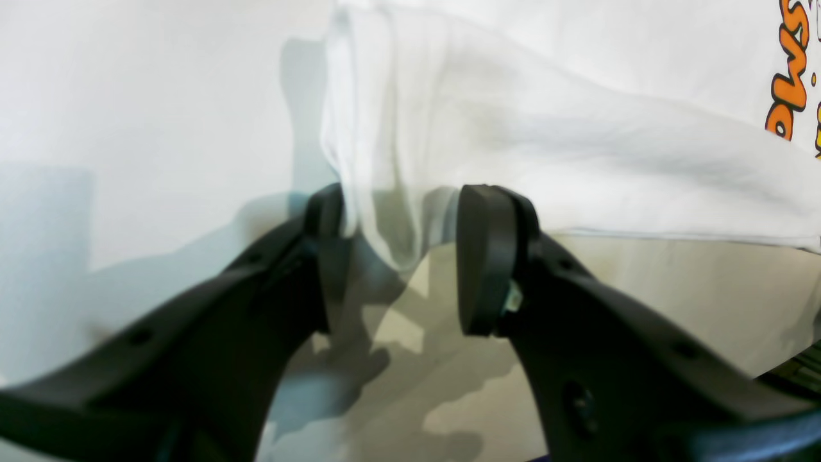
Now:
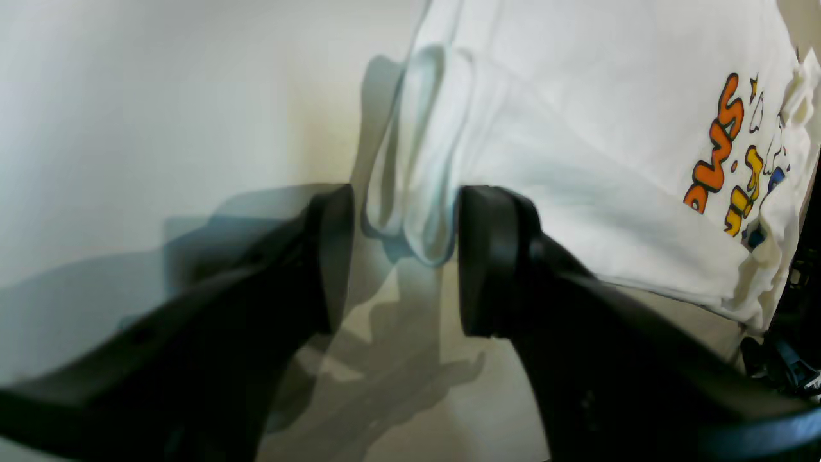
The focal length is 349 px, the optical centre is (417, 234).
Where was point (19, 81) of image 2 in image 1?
out of view
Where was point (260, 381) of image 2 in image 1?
on the gripper
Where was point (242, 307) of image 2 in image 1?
on the gripper
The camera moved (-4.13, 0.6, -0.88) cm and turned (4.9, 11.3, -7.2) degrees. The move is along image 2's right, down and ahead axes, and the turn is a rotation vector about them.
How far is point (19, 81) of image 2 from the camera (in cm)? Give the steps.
In image 1: out of view, so can't triangulate
Depth by eye: about 7.5 cm
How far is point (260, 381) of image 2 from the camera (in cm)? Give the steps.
In image 1: it moves with the camera, so can't triangulate
Depth by eye: about 7.8 cm
